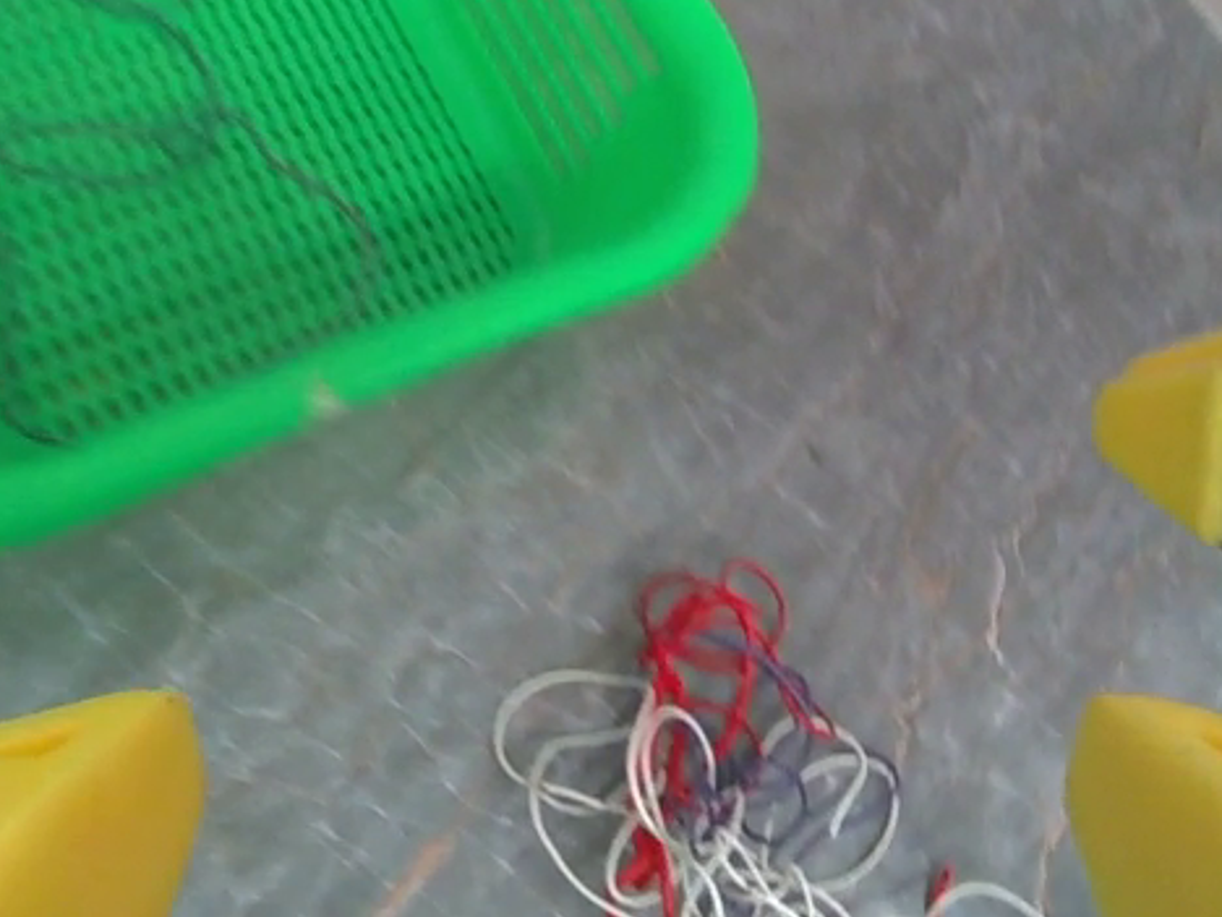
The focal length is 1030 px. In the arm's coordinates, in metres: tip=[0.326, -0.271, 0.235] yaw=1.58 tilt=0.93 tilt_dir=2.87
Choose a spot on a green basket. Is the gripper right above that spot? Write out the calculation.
Green basket: at (257, 77)
Where the gripper would land: (370, 796)
Offset right in the image ≈ -0.061 m
Offset up in the image ≈ 0.227 m
Image right, in the arm's axes = (cos(yaw), sin(yaw)) = (cos(1.58), sin(1.58)) = (-0.009, 1.000)
Image up, in the arm's axes = (-sin(yaw), cos(yaw)) = (-1.000, -0.009)
Move = offset right × image right + offset up × image up = -0.061 × (-0.009, 1.000) + 0.227 × (-1.000, -0.009) = (-0.226, -0.063) m
Target = tip + move = (0.326, -0.271) + (-0.226, -0.063) = (0.100, -0.334) m
Length of the move = √((-0.226)² + (-0.063)²) = 0.235 m
Lined up (within 0.02 m)? 0.235 ≥ 0.02, so no
